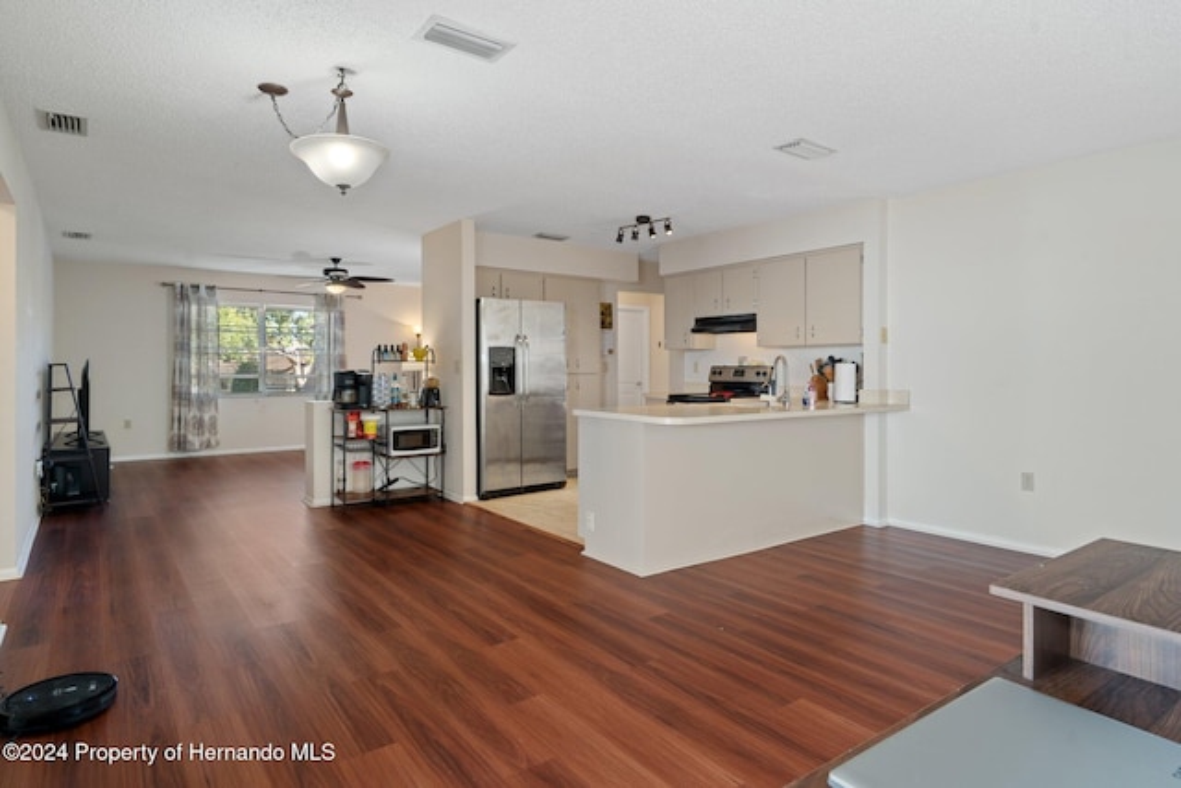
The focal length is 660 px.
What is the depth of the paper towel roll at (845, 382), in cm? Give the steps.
Edge pixels: (843, 361), (843, 404)
Actual size ≈ 34.5 cm
Apparent size = 404 - 361 = 43 px
Distance = focal length * actual size / apparent size = 660 * 34.5 / 43 = 529.5 cm
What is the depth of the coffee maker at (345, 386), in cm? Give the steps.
Edge pixels: (345, 370), (345, 408)
Actual size ≈ 35.4 cm
Apparent size = 408 - 370 = 38 px
Distance = focal length * actual size / apparent size = 660 * 35.4 / 38 = 614.8 cm
